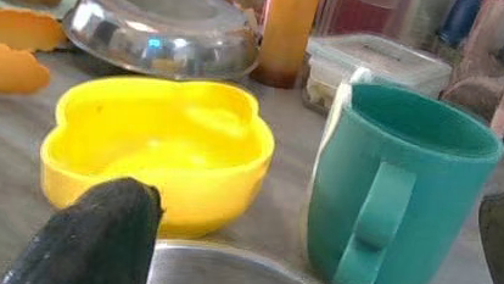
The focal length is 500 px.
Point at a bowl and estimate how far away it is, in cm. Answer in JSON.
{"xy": [195, 140], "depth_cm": 29.1}
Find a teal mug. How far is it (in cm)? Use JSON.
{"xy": [407, 163], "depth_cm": 20.3}
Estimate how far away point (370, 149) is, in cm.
21.1
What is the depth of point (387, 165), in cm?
20.7
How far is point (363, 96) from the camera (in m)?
0.27
